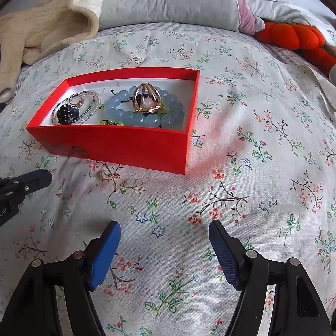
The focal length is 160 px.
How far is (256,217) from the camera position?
0.392 feet

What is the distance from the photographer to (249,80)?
0.811 ft

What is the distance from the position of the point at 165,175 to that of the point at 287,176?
0.132 m

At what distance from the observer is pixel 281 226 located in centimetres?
11.2

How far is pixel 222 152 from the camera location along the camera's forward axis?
0.154m

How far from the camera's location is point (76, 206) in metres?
0.130

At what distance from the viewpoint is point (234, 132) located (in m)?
0.168

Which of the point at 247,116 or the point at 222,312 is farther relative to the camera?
the point at 247,116

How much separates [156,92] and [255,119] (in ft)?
0.442

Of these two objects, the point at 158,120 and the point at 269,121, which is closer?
the point at 158,120

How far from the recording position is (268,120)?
178 mm

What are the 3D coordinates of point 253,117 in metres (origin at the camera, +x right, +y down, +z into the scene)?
(0.110, -0.068, 0.179)

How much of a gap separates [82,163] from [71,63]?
403 mm

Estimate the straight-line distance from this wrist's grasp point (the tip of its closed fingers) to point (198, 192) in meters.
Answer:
0.039

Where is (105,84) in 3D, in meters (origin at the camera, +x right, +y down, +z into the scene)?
(-0.073, -0.101, 0.160)

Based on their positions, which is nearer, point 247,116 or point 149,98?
point 149,98

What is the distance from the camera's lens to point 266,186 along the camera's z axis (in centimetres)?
13.4

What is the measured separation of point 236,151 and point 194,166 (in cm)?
4.9

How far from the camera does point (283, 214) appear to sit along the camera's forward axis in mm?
117

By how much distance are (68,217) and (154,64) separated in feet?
0.982

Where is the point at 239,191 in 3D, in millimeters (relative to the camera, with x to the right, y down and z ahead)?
(64, 21, 133)

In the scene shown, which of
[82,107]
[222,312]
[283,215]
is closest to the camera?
[222,312]

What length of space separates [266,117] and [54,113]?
27.0 centimetres

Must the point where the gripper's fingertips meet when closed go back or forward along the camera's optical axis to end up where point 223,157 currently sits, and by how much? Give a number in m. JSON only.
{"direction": "forward", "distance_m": 0.023}

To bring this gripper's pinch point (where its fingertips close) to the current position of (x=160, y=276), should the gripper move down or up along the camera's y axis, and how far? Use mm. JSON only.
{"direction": "down", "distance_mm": 34}

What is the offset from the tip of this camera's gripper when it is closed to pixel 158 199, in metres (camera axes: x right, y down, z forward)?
(-0.007, -0.022, 0.005)

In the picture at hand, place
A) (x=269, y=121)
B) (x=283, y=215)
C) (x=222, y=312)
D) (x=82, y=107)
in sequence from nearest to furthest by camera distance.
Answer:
1. (x=222, y=312)
2. (x=283, y=215)
3. (x=82, y=107)
4. (x=269, y=121)
